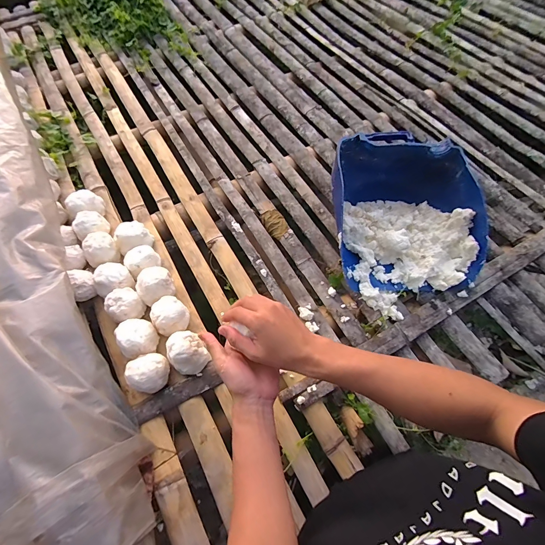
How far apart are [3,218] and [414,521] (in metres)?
0.79

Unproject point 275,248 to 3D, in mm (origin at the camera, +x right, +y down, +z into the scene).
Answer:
(7, -56, 732)

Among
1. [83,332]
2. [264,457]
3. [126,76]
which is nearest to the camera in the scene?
[264,457]

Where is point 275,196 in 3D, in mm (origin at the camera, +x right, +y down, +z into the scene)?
(9, -195, 807)

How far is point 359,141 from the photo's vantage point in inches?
27.37

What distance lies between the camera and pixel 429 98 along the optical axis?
3.111 feet

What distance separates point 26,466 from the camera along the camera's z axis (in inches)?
16.56

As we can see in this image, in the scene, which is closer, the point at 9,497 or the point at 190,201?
the point at 9,497

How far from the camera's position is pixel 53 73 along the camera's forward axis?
1.08 m

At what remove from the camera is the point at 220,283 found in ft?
2.36

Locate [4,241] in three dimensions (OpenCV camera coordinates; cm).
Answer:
(-50.2, -5.9, 59.2)

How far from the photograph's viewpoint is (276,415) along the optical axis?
22.08 inches

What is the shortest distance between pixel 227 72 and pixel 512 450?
1183mm

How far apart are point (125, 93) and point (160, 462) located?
3.462 ft

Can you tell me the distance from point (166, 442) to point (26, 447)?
19.7cm

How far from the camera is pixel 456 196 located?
685 millimetres

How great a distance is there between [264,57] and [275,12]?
11.63 inches

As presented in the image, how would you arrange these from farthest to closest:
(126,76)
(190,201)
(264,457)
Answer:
(126,76)
(190,201)
(264,457)

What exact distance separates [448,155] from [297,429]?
2.102 feet

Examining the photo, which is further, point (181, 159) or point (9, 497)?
point (181, 159)

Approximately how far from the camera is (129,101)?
1002mm

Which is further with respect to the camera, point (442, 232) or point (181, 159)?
point (181, 159)

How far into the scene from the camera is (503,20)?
110.3 cm
